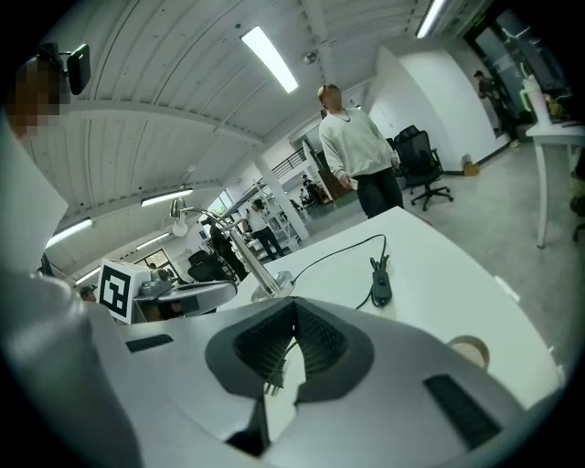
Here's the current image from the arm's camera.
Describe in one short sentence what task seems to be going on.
A gripper is being held over or near a table in a workshop-like office, but the exact task isn't clear.
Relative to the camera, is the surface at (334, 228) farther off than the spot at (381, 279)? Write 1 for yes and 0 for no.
1
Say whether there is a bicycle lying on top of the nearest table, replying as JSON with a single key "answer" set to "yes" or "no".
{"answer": "no"}
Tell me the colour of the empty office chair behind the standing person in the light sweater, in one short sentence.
The office chair is black.
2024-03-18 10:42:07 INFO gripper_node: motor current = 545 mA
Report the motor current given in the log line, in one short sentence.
The motor current is 545 mA.
